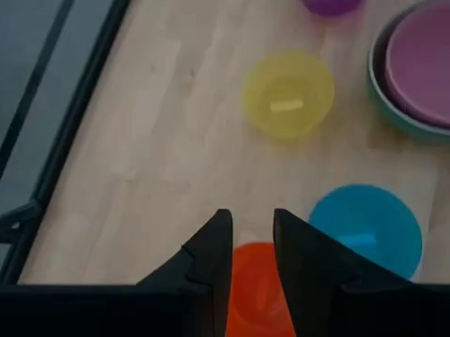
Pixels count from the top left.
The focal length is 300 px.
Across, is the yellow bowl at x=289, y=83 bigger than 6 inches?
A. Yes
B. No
B
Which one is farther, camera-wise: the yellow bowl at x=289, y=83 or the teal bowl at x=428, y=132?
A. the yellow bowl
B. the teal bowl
A
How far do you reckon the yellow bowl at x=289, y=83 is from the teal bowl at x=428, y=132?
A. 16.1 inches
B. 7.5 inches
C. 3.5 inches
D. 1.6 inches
B
